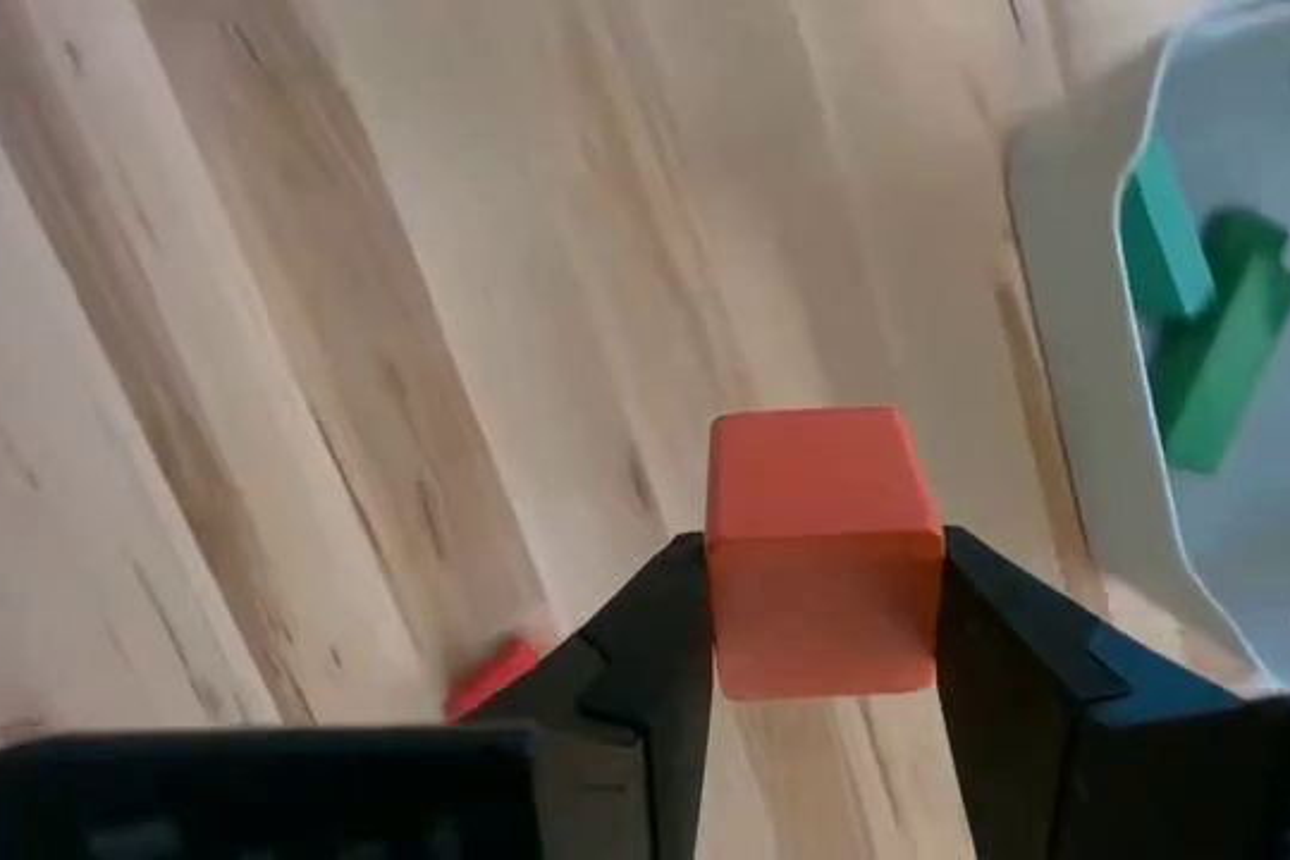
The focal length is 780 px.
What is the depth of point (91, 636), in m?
0.22
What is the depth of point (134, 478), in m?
0.22
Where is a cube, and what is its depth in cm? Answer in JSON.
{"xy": [825, 550], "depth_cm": 9.4}
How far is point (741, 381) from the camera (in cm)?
25.6
